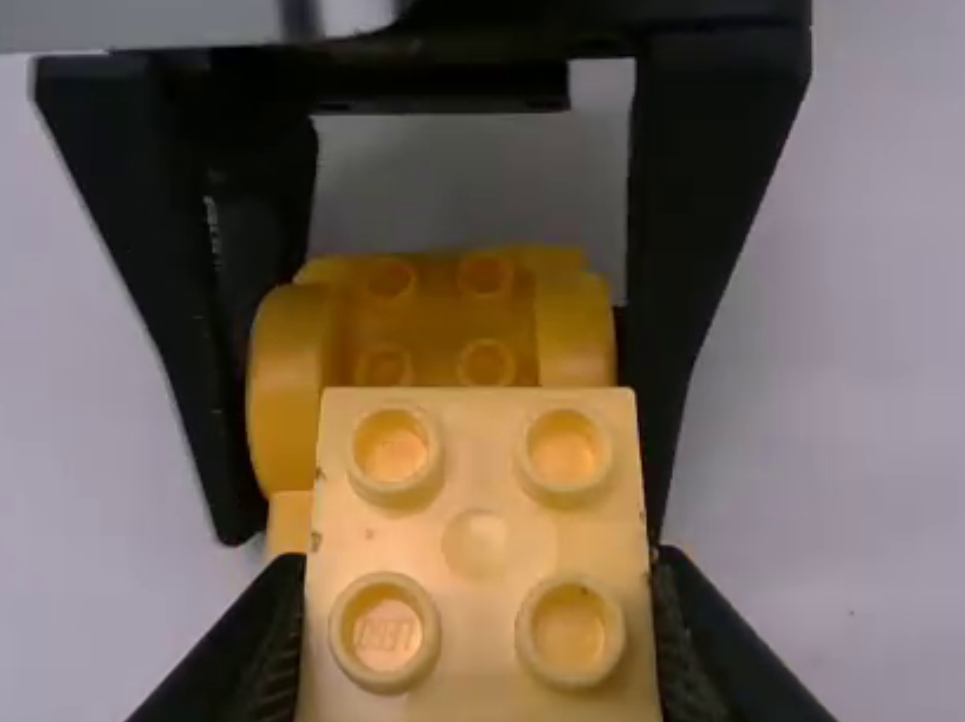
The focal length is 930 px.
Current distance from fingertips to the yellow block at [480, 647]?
About 0.5 inches
